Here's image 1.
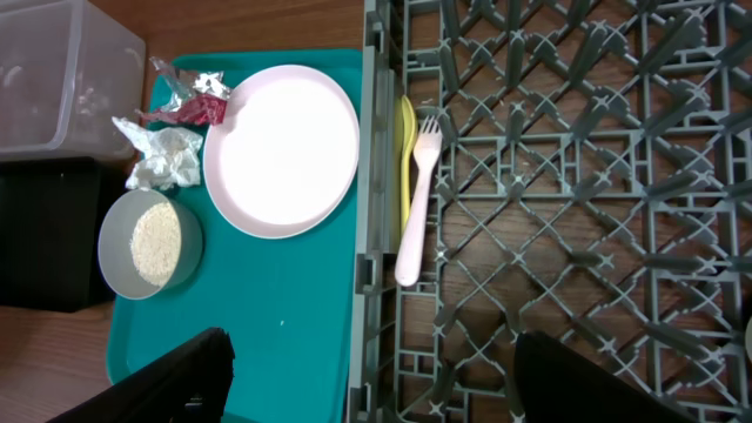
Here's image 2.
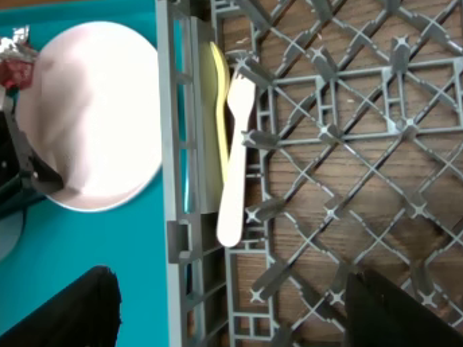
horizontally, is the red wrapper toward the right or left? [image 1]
left
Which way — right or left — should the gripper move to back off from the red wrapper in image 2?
right
